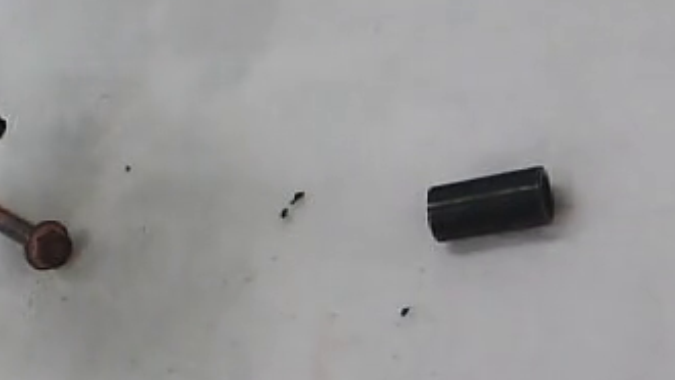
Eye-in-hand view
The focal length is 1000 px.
* **max dimension of the black sleeve near (489, 201):** 3.7 cm
* **the black sleeve near (489, 201) width estimate:** 1.8 cm
* **the black sleeve near (489, 201) depth estimate:** 30.3 cm
